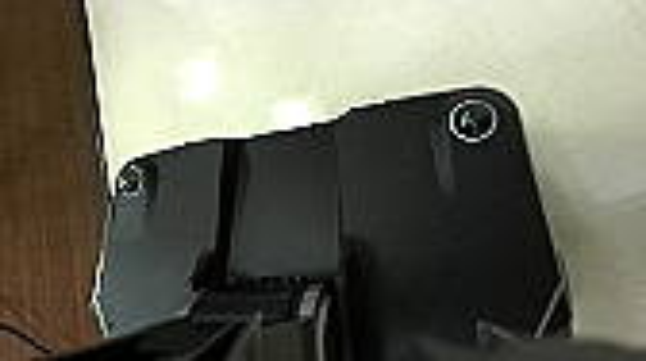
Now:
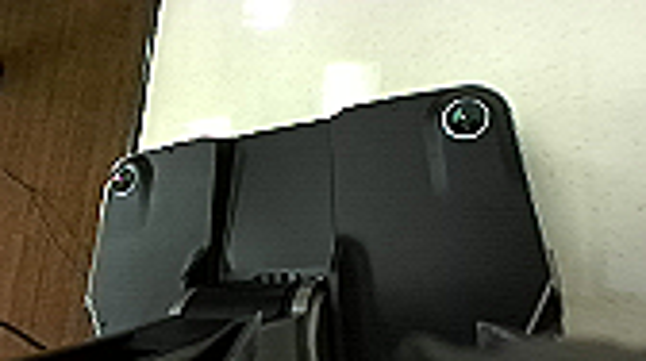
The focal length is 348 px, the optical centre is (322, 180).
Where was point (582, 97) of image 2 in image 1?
[489, 35]
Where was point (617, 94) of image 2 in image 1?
[514, 22]
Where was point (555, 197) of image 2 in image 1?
hidden
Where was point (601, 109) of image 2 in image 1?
[508, 38]
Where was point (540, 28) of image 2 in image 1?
out of view
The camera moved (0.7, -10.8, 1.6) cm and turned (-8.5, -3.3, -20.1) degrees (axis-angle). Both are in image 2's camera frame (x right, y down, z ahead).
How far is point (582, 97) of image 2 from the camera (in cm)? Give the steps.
Same point in image 1: (489, 35)
Lens distortion: small
With the camera's turn undone = (489, 35) rotated by (8.5, 3.3, 20.1) degrees = (580, 44)
Disparity in y = 44 - 97 = -53 px
Pixels from centre = 44 - 180 = -136 px
Depth = (focal length * move down - pixels from centre * move ahead) / disparity = (348 * (-10.8) - (-136) * 1.6) / (-53) = (-3758.4 - (-217.6)) / (-53) = -3540.8 / (-53) = 66.8 cm
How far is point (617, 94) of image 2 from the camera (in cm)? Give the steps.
Same point in image 1: (514, 22)
Lens distortion: small
With the camera's turn undone = (514, 22) rotated by (8.5, 3.3, 20.1) degrees = (613, 39)
Disparity in y = 39 - 94 = -55 px
Pixels from centre = 39 - 180 = -141 px
Depth = (focal length * move down - pixels from centre * move ahead) / disparity = (348 * (-10.8) - (-141) * 1.6) / (-55) = (-3758.4 - (-225.6)) / (-55) = -3532.8 / (-55) = 64.2 cm
